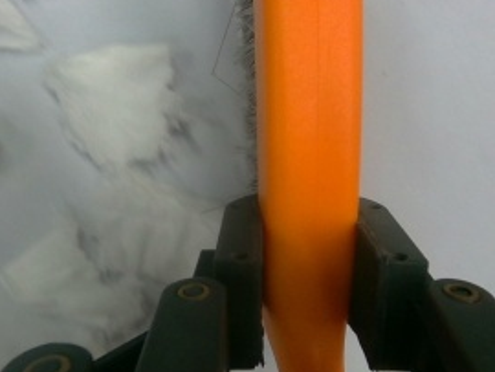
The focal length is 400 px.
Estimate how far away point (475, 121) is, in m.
0.182
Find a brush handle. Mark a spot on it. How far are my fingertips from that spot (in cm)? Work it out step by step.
Where the fingertips would meet: pixel (298, 229), depth ≈ 11.2 cm
Brush handle: pixel (307, 17), depth ≈ 8.0 cm
Ahead = object depth - fingertip depth = 8.0 - 11.2 = -3.2 cm
Right of the fingertips ≈ -0.1 cm
Down from the fingertips ≈ -4.5 cm
Distance = sqrt(ahead^2 + right^2 + down^2) = sqrt((-3.2)^2 + (-0.1)^2 + (-4.5)^2) = 5.5 cm
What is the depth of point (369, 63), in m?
0.174
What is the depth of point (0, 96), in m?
0.146
